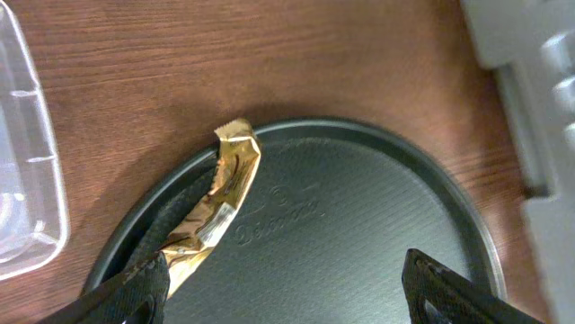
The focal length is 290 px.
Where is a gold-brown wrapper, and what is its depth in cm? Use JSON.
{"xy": [194, 238], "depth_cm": 19.9}
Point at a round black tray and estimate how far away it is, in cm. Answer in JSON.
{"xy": [354, 201], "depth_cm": 26.2}
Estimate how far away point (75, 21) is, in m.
0.223
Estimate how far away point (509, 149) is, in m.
0.318
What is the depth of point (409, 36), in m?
0.300
